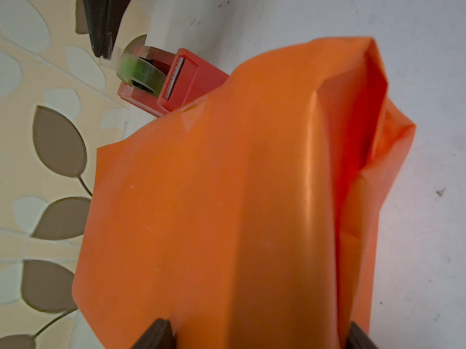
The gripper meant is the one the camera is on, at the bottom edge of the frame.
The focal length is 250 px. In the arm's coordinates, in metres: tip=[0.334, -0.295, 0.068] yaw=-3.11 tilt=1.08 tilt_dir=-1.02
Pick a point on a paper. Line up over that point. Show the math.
Paper: pixel (210, 224)
Where the gripper would land: (255, 340)
Gap right in the image ≈ -0.006 m
Gap up in the image ≈ 0.039 m
Image right, in the arm's axes = (cos(yaw), sin(yaw)) = (cos(-3.11), sin(-3.11)) = (-1.000, -0.032)
Image up, in the arm's axes = (-sin(yaw), cos(yaw)) = (0.032, -1.000)
Move = gap right × image right + gap up × image up = -0.006 × (-1.000, -0.032) + 0.039 × (0.032, -1.000) = (0.007, -0.039) m
New position = tip + move = (0.334, -0.295) + (0.007, -0.039) = (0.341, -0.334) m
Length of the move = √(0.007² + (-0.039)²) = 0.040 m
Lined up to begin with (within 0.02 m)? 0.040 ≥ 0.02, so no
